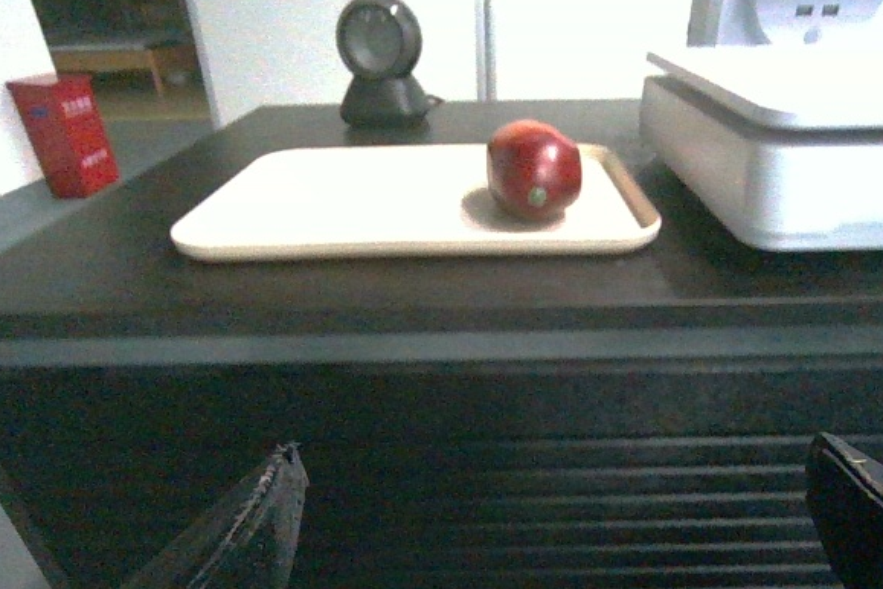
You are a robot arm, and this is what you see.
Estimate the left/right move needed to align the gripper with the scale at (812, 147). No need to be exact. That's 15 cm right.
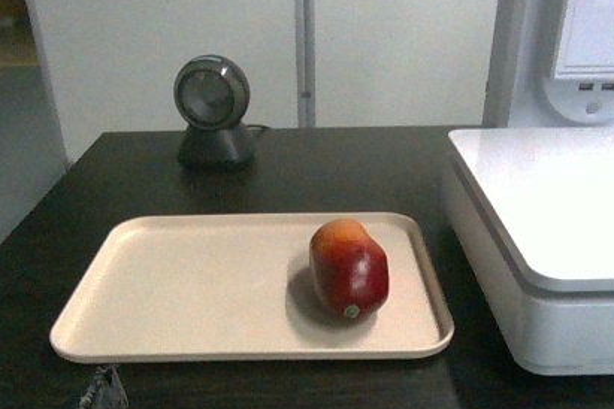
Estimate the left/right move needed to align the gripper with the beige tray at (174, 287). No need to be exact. That's 13 cm left.
